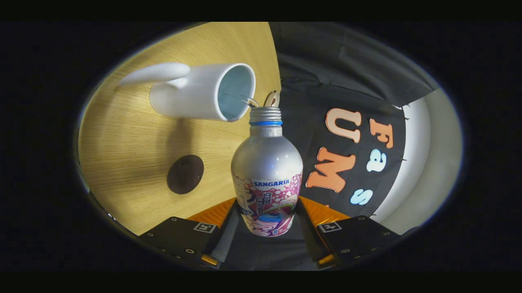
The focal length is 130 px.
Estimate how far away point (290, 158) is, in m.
0.105
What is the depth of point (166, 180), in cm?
17.5
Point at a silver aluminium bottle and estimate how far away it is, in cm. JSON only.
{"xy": [267, 171], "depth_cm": 9.8}
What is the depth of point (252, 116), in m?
0.109
